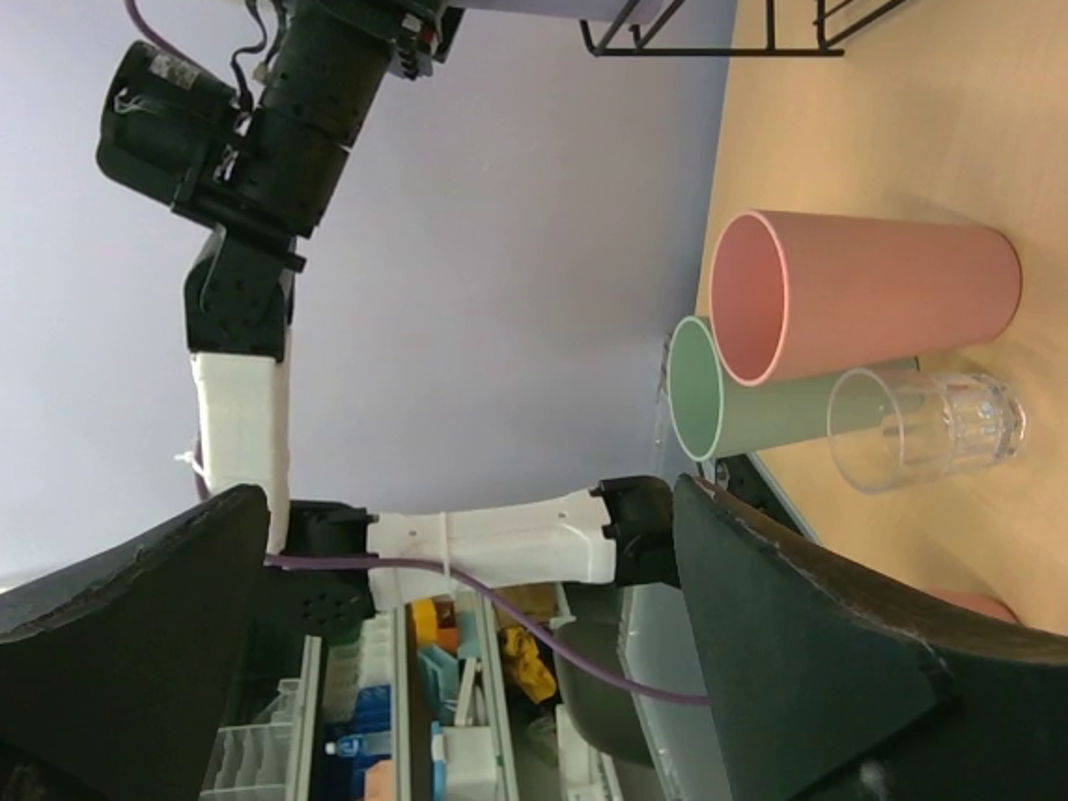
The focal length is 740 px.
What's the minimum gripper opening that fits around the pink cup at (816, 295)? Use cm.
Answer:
about 7.0 centimetres
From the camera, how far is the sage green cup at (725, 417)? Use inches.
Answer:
about 15.9 inches
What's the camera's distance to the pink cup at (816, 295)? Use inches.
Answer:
about 12.7 inches
